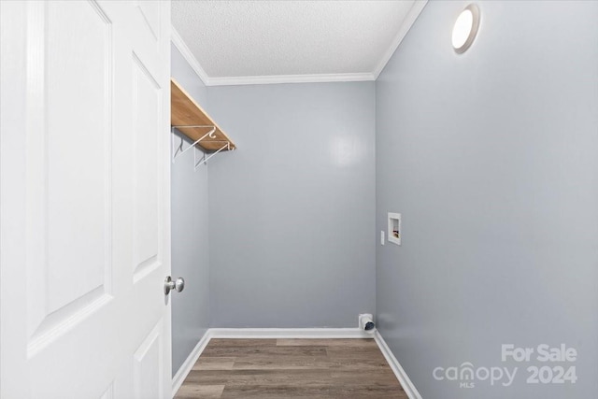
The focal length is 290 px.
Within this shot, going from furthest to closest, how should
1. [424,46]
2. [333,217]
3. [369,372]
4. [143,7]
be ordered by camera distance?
[333,217] → [369,372] → [424,46] → [143,7]

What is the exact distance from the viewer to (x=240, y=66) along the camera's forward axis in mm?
2490

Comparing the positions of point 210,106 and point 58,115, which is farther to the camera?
point 210,106

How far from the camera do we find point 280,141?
2.70m

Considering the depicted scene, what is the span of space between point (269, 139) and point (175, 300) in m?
1.53

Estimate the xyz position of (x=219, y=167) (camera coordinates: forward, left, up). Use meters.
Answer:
(2.71, 0.74, 0.29)

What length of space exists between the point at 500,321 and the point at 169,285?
1.18m

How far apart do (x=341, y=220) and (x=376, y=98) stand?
113cm

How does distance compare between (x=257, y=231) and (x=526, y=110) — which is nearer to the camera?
(x=526, y=110)

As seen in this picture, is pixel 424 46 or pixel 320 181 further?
pixel 320 181

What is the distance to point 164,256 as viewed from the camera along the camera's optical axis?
3.23 ft

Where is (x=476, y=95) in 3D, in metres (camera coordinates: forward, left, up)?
(1.20, -0.72, 0.42)

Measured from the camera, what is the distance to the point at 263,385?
1.99m

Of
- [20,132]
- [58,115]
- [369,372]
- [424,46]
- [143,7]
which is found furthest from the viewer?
[369,372]

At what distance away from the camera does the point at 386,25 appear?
1.97 metres

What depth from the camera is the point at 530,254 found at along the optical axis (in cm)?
94

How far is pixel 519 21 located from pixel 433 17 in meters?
0.73

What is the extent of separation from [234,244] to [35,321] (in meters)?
2.32

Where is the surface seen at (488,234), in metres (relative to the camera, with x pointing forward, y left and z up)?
(1.14, -0.73, -0.13)

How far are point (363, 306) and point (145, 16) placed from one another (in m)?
2.59

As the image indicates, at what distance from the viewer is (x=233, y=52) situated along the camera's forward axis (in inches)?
89.5

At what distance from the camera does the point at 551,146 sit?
85 centimetres

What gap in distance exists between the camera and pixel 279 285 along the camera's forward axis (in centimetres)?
270
